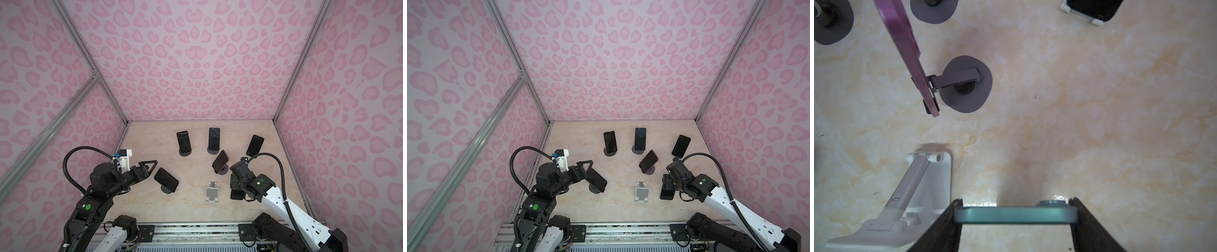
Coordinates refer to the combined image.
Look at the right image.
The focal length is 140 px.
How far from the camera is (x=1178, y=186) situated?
0.197 metres

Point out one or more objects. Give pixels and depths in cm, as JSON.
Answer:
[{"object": "white folding phone stand", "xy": [923, 196], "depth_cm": 21.2}, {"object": "teal phone", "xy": [1015, 215], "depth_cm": 7.0}]

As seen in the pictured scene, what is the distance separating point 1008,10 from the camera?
229 mm

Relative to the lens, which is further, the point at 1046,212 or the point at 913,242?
the point at 913,242

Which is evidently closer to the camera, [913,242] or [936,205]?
[913,242]

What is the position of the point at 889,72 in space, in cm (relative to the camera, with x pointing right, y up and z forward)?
(-20.8, 8.5, 23.4)

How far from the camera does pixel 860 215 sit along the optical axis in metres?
0.221

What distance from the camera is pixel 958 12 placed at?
23.4 centimetres

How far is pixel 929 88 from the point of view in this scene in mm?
124

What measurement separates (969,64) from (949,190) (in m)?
0.184

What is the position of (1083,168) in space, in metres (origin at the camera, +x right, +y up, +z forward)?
(0.101, -0.057, 0.206)

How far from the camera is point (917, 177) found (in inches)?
6.92

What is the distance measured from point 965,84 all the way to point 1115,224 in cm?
28.9

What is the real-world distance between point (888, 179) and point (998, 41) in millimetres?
271

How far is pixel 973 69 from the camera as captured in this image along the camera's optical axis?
0.689ft

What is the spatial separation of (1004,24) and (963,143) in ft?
0.627

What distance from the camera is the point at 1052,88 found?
0.709 feet

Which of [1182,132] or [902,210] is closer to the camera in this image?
[902,210]
